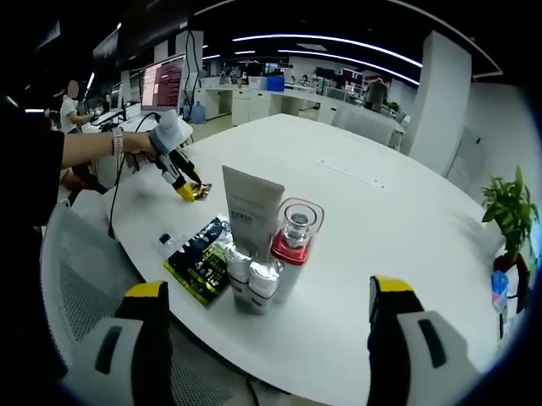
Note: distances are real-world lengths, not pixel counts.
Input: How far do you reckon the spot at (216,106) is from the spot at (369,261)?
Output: approximately 3.91 m
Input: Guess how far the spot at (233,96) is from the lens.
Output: approximately 2.65 m
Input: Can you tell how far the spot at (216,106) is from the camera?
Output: approximately 3.27 m
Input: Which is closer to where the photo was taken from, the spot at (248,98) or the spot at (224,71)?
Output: the spot at (248,98)
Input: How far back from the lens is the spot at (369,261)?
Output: approximately 0.29 m
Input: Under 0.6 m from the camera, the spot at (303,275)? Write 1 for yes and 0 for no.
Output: 1
